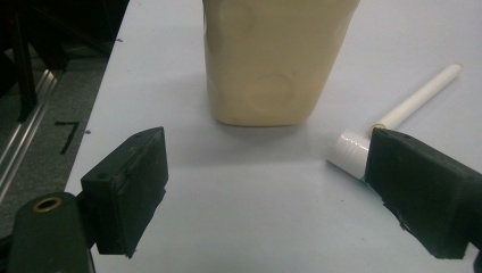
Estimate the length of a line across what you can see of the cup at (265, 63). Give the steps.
True size ≈ 7.7 cm
Opposite edges: (206, 63), (333, 63)
Apparent size = 333 − 206 = 127 px
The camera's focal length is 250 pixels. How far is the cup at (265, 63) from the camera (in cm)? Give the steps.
Depth = focal length × true size ÷ apparent size = 250 × 7.7 ÷ 127 = 15.2 cm
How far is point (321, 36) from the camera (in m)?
0.130
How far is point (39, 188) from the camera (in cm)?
86.0
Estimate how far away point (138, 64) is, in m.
0.240
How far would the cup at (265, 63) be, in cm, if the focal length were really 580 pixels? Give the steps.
Depth = focal length × true size ÷ apparent size = 580 × 7.7 ÷ 127 = 35.2 cm
